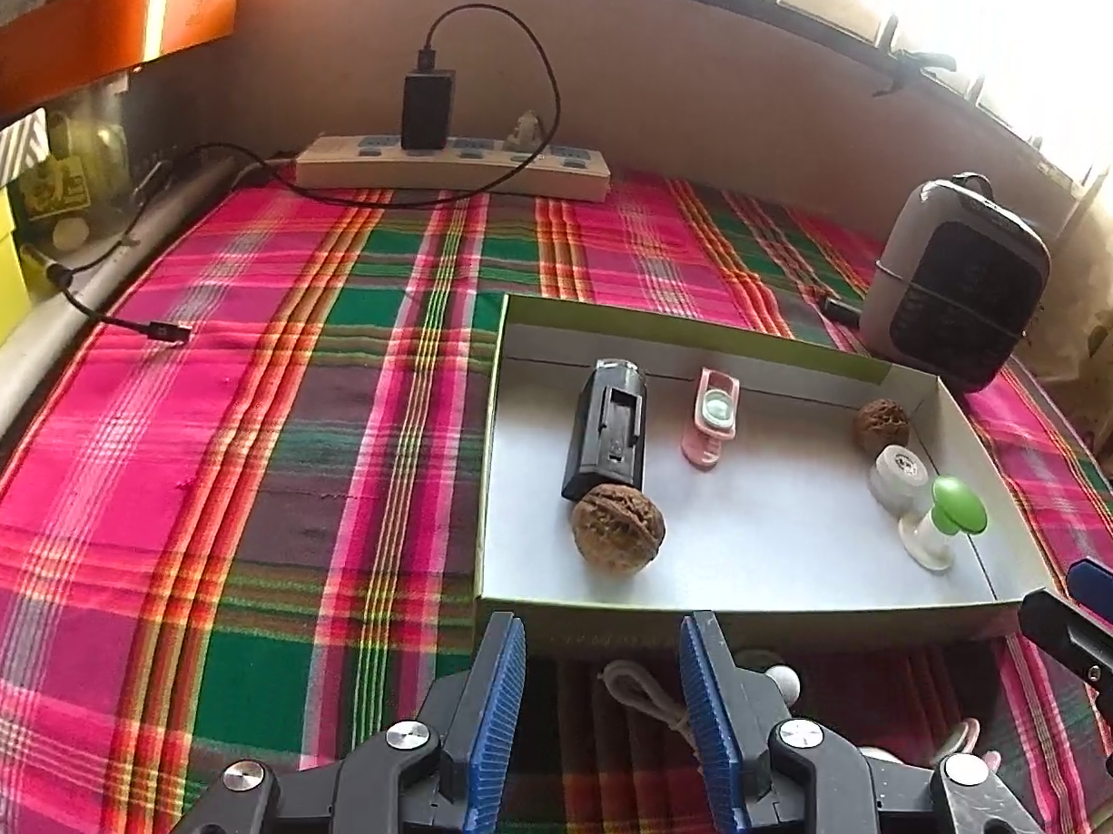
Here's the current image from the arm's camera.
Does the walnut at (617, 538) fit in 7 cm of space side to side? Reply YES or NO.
YES.
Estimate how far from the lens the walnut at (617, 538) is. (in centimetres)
17.4 cm.
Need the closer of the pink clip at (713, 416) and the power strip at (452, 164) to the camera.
The pink clip.
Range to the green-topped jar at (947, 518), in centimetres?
20.5 cm.
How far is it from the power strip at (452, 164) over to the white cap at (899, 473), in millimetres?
372 mm.
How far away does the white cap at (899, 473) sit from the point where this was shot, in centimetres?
23.3 cm.
